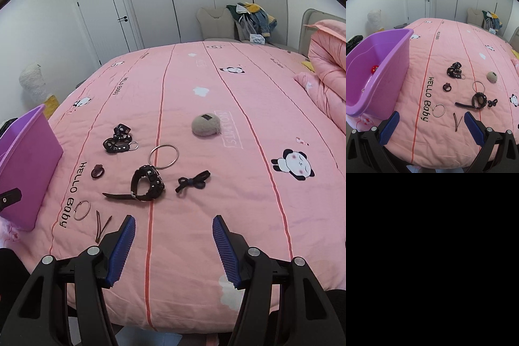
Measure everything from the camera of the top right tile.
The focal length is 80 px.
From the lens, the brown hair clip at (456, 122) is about 26.5 centimeters away.
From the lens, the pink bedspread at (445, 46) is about 52.4 centimeters away.
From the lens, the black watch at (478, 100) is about 31.2 centimeters away.
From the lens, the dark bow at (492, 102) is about 29.9 centimeters away.
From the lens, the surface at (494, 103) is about 30.1 centimeters away.
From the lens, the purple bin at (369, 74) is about 33.3 centimeters away.
